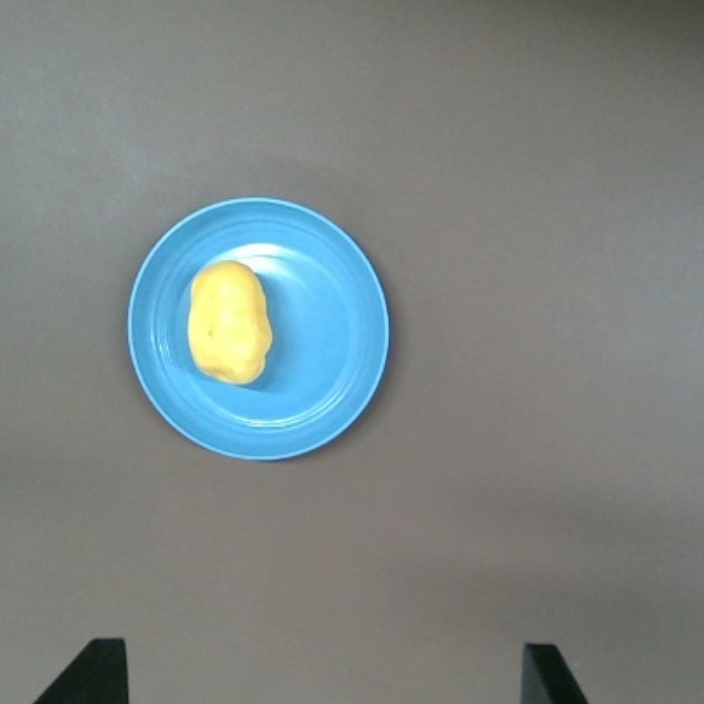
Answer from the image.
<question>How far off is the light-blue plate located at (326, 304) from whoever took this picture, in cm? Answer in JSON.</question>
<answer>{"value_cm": 52.3}</answer>
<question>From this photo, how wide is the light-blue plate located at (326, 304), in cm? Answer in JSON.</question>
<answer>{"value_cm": 19.8}</answer>
